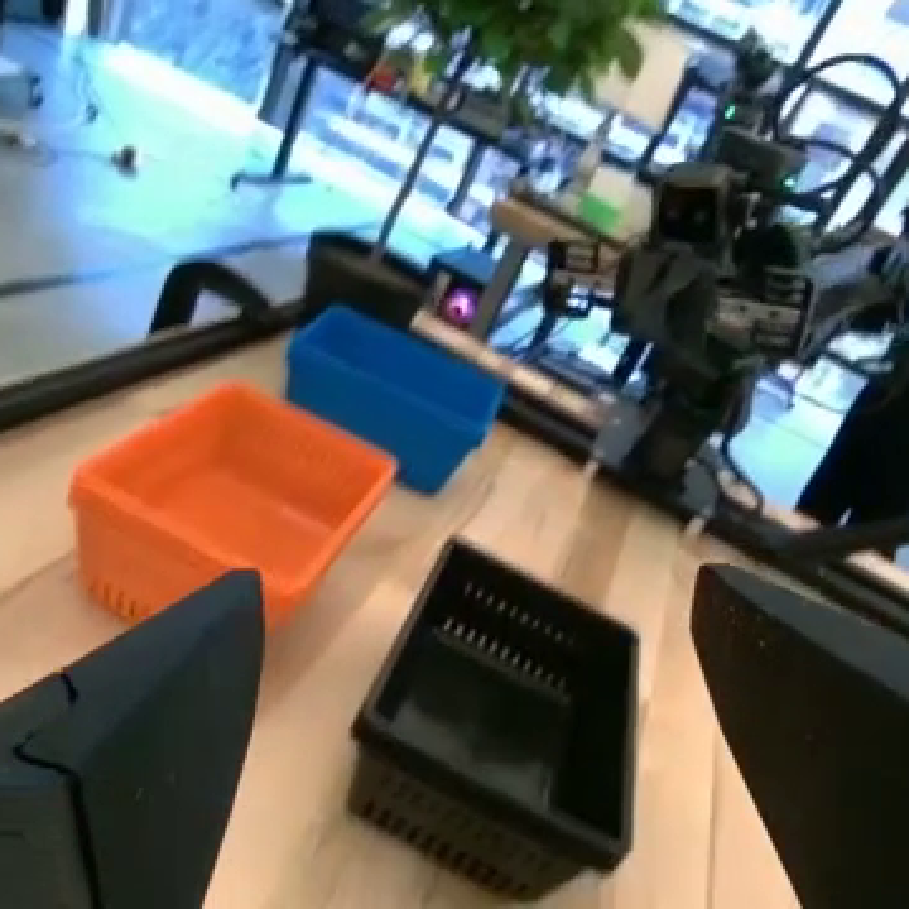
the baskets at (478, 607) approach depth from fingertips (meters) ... 0.294
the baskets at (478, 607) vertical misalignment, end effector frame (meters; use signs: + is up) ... -0.169
